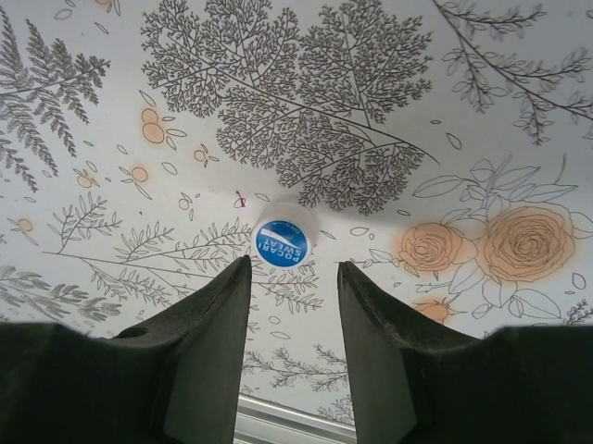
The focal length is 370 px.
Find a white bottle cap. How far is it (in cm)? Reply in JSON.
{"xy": [284, 231], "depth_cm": 16.7}
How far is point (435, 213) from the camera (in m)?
0.164
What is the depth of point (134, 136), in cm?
17.5
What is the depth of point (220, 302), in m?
0.096
